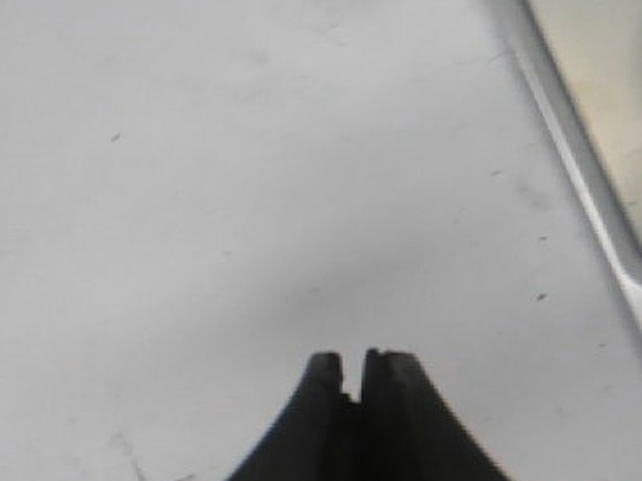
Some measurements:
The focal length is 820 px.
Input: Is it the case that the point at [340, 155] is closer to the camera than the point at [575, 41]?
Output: No.
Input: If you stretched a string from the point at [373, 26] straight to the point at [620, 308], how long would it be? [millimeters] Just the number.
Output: 144
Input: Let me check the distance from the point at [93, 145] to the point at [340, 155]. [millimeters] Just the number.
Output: 96
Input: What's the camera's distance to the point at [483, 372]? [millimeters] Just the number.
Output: 316
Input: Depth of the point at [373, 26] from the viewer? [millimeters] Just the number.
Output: 315
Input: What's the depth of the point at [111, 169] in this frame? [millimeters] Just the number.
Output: 326
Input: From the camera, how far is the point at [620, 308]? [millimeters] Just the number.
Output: 311
